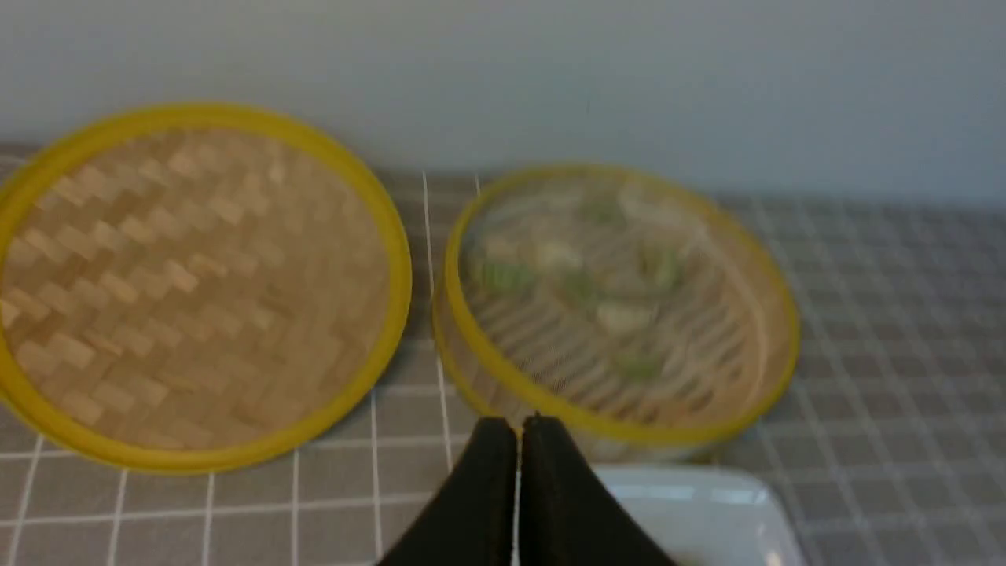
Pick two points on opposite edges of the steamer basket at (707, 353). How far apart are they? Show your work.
Real size ≈ 25.0 cm
Edge pixels: (446, 245), (788, 385)
Size in the image = sqrt((788 - 446)^2 + (385 - 245)^2) = 370 px
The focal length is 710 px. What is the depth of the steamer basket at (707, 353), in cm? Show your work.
Distance = focal length * real size / size in the image = 710 * 25.0 / 370 = 48.0 cm
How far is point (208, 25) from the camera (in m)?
0.49
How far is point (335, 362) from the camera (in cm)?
46.3
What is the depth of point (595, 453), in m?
0.44
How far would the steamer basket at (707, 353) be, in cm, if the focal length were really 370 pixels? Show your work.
Distance = focal length * real size / size in the image = 370 * 25.0 / 370 = 25.0 cm
